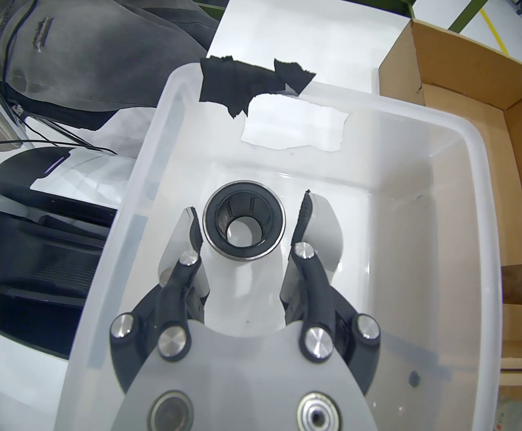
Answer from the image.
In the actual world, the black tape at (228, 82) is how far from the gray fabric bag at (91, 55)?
34.1 centimetres
